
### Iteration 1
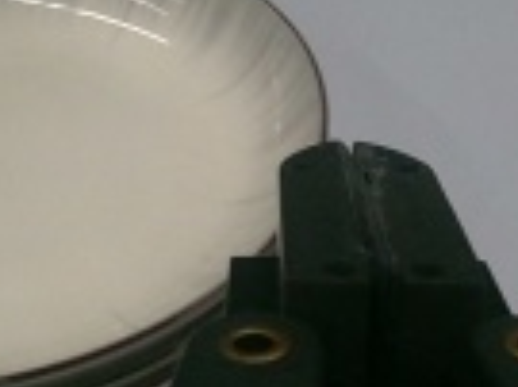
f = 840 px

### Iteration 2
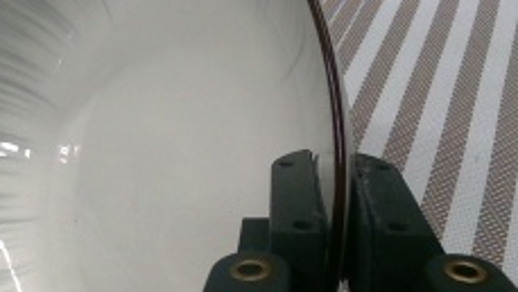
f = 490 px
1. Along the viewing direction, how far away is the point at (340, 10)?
12.2 inches
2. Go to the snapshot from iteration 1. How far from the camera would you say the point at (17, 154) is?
10.6 inches
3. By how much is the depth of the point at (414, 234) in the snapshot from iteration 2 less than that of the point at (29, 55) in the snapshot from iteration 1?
8.7 inches
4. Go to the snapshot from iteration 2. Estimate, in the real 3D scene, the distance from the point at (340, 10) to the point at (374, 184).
9.4 inches
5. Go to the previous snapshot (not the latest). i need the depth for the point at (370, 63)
12.8 inches
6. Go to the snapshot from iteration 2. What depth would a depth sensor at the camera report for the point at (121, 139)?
7.1 inches
